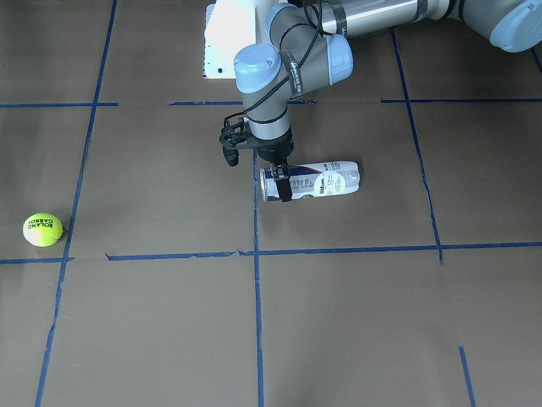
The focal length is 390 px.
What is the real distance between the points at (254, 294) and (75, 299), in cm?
35.7
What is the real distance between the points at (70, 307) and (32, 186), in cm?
30.1
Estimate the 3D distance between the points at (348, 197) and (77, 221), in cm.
60.1
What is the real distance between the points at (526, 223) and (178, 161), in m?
0.815
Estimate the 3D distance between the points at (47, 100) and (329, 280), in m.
0.815
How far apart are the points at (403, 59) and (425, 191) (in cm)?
40.6
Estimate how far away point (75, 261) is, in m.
0.811
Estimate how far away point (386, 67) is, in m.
1.064
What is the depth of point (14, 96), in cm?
96.9
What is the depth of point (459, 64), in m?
1.078
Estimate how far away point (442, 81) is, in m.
1.057
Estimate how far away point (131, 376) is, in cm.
72.8
